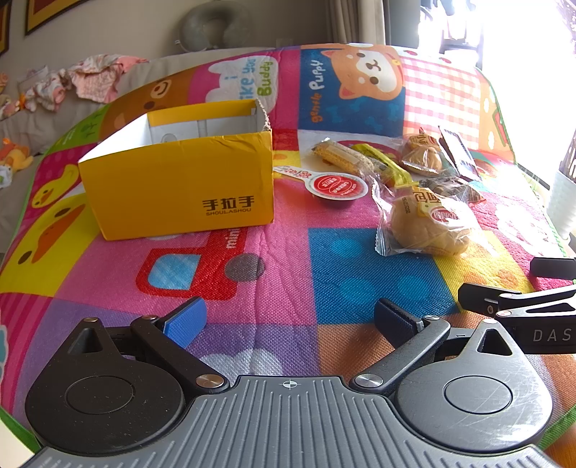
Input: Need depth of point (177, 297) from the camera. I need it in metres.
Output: Roughly 0.160 m
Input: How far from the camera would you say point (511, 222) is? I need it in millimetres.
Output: Roughly 238 mm
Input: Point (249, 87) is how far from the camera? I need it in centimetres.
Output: Roughly 41.4 cm
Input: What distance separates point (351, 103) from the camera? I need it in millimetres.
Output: Roughly 428 mm
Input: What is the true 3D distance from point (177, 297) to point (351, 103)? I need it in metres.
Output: Roughly 0.423 m
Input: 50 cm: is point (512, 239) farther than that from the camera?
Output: No
